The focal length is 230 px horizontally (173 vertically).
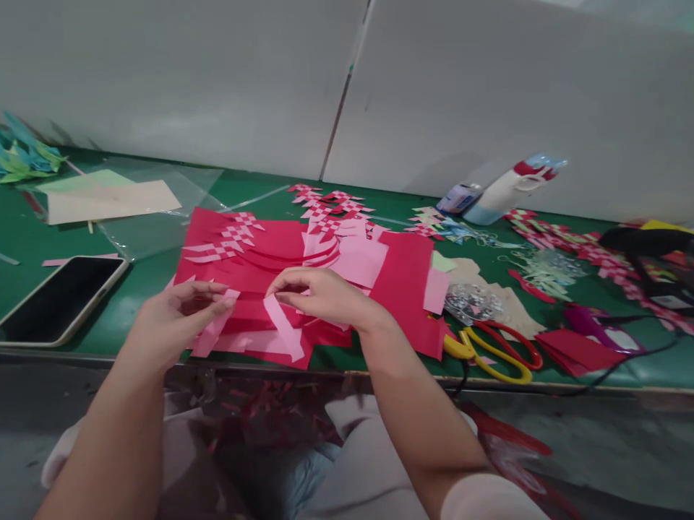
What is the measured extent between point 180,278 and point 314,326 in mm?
220

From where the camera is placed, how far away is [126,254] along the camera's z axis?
31.2cm

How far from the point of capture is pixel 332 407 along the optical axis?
0.378m

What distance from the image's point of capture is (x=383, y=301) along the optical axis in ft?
1.182

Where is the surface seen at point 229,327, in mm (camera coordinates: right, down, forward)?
(-158, 122, 286)

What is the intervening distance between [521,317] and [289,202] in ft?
1.703

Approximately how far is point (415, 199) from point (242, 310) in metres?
0.584

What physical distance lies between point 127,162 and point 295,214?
1.499ft

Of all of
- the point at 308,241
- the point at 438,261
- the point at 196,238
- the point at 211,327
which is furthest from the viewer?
the point at 438,261

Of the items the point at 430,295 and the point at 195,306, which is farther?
the point at 430,295

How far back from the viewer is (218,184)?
50.3 cm

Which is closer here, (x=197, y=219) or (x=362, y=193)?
(x=197, y=219)

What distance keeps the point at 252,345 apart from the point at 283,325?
4.41 inches

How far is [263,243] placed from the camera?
408 mm

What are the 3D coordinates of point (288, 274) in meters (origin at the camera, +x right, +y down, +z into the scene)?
(-0.064, 0.021, 0.245)

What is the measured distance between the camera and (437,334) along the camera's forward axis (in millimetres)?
341

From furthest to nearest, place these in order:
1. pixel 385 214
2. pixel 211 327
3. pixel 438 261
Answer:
pixel 385 214
pixel 438 261
pixel 211 327

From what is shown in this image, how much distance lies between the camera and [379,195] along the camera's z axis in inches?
25.34

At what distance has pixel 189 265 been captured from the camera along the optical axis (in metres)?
0.323

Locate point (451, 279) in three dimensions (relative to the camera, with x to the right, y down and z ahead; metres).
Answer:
(0.190, 0.048, 0.472)

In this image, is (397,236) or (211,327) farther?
(397,236)

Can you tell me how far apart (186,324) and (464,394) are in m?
1.090

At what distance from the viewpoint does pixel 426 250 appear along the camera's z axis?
0.487 m
